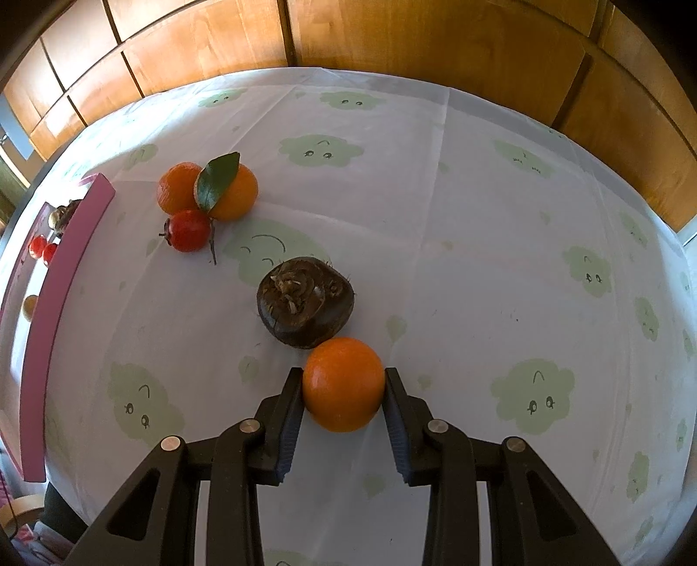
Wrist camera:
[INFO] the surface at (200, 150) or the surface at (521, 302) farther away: the surface at (200, 150)
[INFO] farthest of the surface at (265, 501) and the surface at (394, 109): the surface at (394, 109)
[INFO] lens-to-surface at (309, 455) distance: 11.0 cm
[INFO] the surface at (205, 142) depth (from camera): 19.4 cm
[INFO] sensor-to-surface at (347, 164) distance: 17.5 cm
